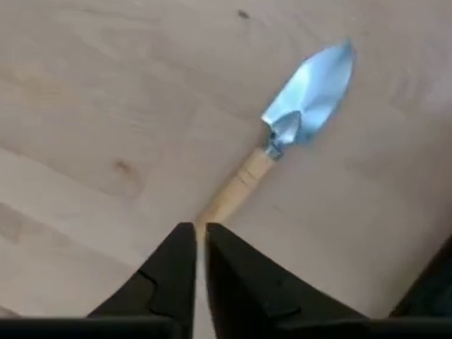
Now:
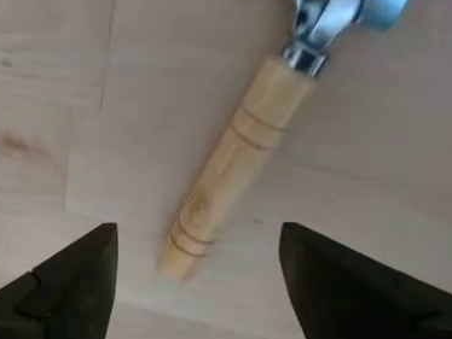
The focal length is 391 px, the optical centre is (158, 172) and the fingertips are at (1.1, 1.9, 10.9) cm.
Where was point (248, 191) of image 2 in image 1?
[238, 209]
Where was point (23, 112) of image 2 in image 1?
[134, 151]
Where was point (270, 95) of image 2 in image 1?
[255, 164]
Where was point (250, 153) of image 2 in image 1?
[242, 188]
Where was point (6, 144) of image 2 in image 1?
[118, 165]
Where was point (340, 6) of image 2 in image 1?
[289, 133]
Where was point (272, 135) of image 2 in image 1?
[253, 181]
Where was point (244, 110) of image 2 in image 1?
[244, 168]
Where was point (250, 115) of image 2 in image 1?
[247, 171]
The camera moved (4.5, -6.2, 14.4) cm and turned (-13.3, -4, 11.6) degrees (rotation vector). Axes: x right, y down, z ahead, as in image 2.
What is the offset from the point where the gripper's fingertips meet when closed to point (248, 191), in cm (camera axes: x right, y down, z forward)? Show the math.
In image 1: (238, 209)
Lens distortion: small
With the camera's turn undone = (238, 209) rotated by (13.3, 4, -11.6) degrees = (264, 98)
Disparity in y = 98 − 191 = -93 px
Pixels from centre = 98 − 172 = -74 px
Depth = (focal length × move down − pixels from centre × move ahead) / disparity = (391 × (-6.2) − (-74) × 14.4) / (-93) = (-2424.2 − (-1065.6)) / (-93) = -1358.6 / (-93) = 14.6 cm
Right of the camera = (x − centre x) × depth / focal length = (248 − 158) × 14.6 / 391 = 3.4 cm
Down from the camera = (y − centre y) × depth / focal length = (191 − 172) × 14.6 / 391 = 0.7 cm
Offset = (right, down, depth) − fingertips = (3.4, 0.7, 14.6) − (1.1, 1.9, 10.9) = (2.3, -1.2, 3.7) cm
Between the fingers? no
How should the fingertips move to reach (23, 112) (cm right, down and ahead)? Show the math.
In image 1: (134, 151)
Lens distortion: small
With the camera's turn undone = (134, 151) rotated by (13.3, 4, -11.6) degrees = (148, 61)
Disparity in x = 148 − 23 = 125 px
Pixels from centre = 148 − 158 = -10 px
Depth = (focal length × move right − pixels from centre × move ahead) / disparity = (391 × 4.5 − (-10) × 14.4) / 125 = (1759.5 − (-144)) / 125 = 1903.5 / 125 = 15.2 cm
Right of the camera = (x − centre x) × depth / focal length = (23 − 158) × 15.2 / 391 = -5.2 cm
Down from the camera = (y − centre y) × depth / focal length = (112 − 172) × 15.2 / 391 = -2.3 cm
Offset = (right, down, depth) − fingertips = (-5.2, -2.3, 15.2) − (1.1, 1.9, 10.9) = (-6.3, -4.2, 4.3) cm
Between the fingers? no
